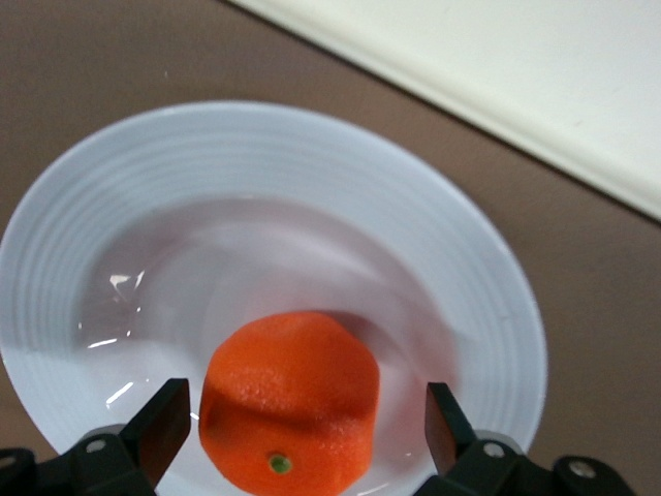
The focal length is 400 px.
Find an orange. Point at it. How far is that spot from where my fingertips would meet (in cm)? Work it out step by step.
Where the fingertips would meet: pixel (308, 403), depth ≈ 16.4 cm
Orange: pixel (290, 399), depth ≈ 13.0 cm
Ahead = object depth - fingertip depth = 13.0 - 16.4 = -3.4 cm
Right of the fingertips ≈ -0.4 cm
Down from the fingertips ≈ -1.4 cm
Straight-line distance = sqrt(ahead^2 + right^2 + down^2) = sqrt((-3.4)^2 + (-0.4)^2 + (-1.4)^2) = 3.7 cm
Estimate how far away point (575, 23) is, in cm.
12.5
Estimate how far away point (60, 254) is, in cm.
15.1
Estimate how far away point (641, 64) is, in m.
0.127
